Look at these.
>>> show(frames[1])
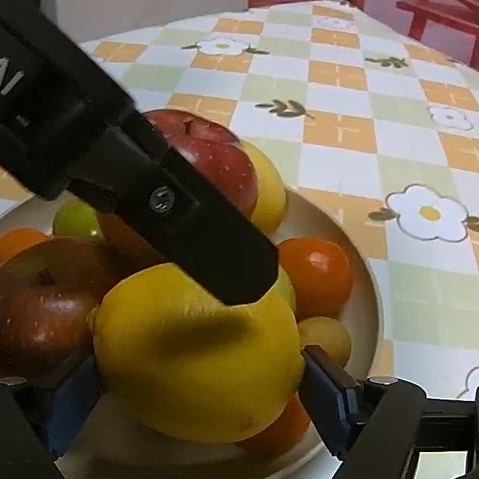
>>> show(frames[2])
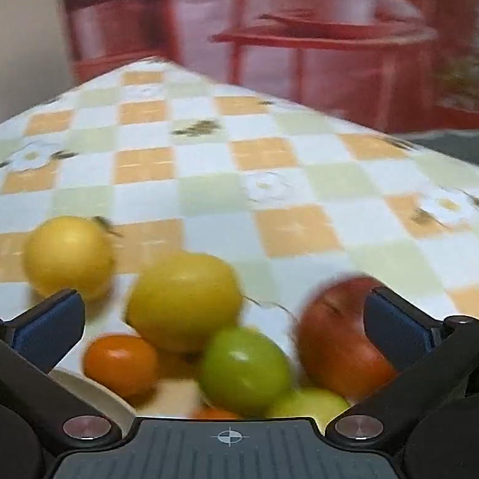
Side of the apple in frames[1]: left.
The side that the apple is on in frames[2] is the right.
